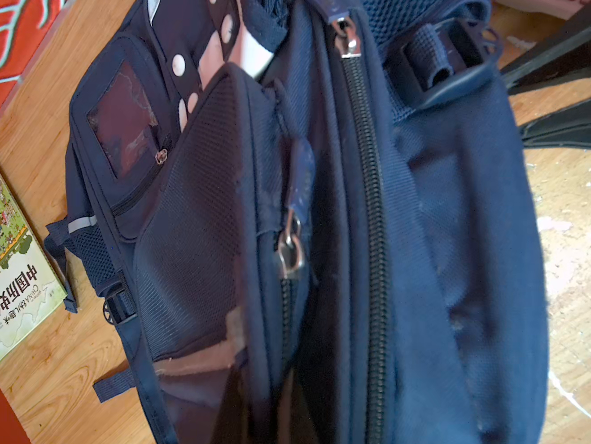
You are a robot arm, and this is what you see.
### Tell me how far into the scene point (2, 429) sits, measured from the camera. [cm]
42.5

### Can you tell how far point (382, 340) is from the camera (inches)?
3.7

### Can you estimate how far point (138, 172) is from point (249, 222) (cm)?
22.0

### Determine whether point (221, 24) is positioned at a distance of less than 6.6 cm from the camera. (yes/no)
No.

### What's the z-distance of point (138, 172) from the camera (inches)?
10.5

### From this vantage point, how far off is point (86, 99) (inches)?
11.5

